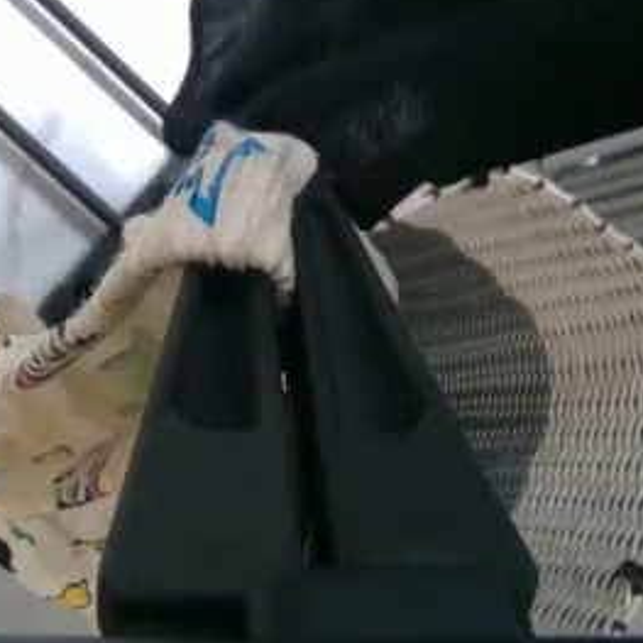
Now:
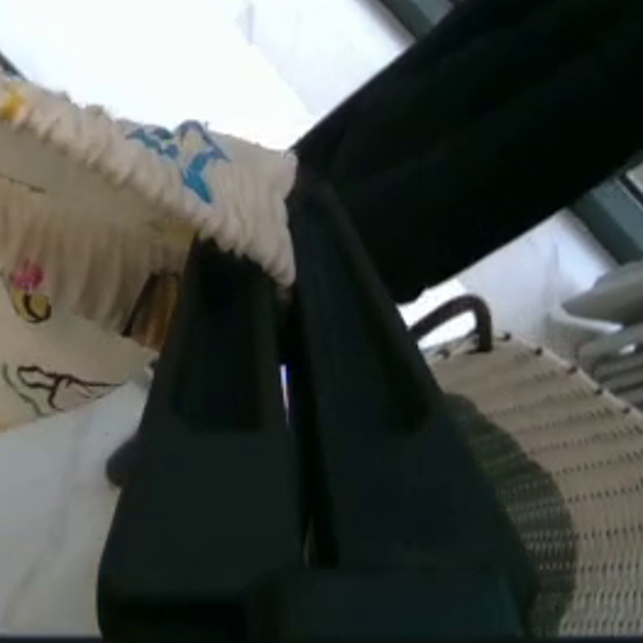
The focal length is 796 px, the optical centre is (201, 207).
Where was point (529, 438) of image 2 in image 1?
[509, 273]
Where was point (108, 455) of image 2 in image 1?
[39, 303]
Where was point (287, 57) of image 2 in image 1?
out of view
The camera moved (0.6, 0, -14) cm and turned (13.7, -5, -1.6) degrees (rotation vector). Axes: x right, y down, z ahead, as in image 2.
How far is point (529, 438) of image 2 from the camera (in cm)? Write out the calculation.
Same point in image 1: (509, 273)
Lens distortion: small
With the camera's turn undone = (509, 273) rotated by (-13.7, 5, 1.6) degrees = (606, 490)
Disparity in x = 606 - 529 = 77 px
Pixels from centre = 606 - 201 = 405 px
Depth = (focal length * move right - pixels from centre * move ahead) / disparity = (796 * 0.6 - 405 * (-14)) / 77 = (477.6 - (-5670)) / 77 = 6147.6 / 77 = 79.8 cm
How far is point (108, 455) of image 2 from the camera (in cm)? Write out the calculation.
Same point in image 1: (39, 303)
Lens distortion: small
With the camera's turn undone = (39, 303) rotated by (-13.7, 5, 1.6) degrees = (98, 499)
Disparity in y = 499 - 455 = 44 px
Pixels from centre = 499 - 207 = 292 px
Depth = (focal length * move down - pixels from centre * move ahead) / disparity = (796 * 0 - 292 * (-14)) / 44 = (0 - (-4088)) / 44 = 4088 / 44 = 92.9 cm
